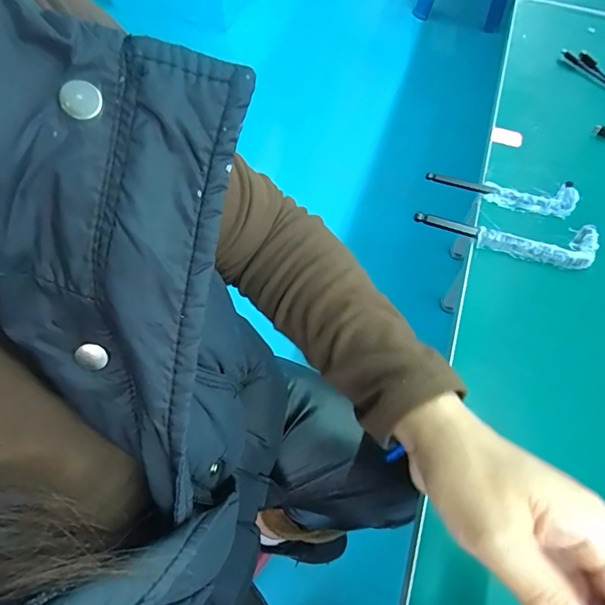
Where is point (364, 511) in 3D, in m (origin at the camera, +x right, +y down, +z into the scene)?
(0.073, 0.246, 0.508)

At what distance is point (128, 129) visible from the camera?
0.405ft

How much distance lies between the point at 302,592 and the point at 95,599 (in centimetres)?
81.6

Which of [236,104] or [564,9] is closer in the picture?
[236,104]

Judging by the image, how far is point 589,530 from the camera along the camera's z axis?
0.183 meters

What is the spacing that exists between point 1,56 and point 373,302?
8.72 inches

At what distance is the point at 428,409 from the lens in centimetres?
22.7

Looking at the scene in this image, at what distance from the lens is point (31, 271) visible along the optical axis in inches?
5.12

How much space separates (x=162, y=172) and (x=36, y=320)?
0.064 metres

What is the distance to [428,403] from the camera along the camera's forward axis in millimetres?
228

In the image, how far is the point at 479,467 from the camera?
0.201 m

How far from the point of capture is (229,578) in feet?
1.269

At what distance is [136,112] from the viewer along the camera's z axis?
0.123m

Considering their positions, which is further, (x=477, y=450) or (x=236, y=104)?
(x=477, y=450)

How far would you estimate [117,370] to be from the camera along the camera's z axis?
6.10 inches

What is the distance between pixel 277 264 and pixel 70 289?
7.18 inches

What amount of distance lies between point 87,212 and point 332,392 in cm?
41.9

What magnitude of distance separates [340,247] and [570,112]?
0.424 metres

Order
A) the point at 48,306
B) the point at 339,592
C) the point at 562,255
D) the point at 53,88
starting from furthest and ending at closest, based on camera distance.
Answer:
the point at 339,592 > the point at 562,255 > the point at 48,306 > the point at 53,88

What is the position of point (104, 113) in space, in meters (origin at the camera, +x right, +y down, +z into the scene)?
(-0.057, -0.054, 0.124)

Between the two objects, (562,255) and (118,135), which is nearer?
(118,135)

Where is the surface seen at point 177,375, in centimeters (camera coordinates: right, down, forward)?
(-4.0, 2.3, 13.9)

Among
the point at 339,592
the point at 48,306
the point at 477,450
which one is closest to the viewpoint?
the point at 48,306
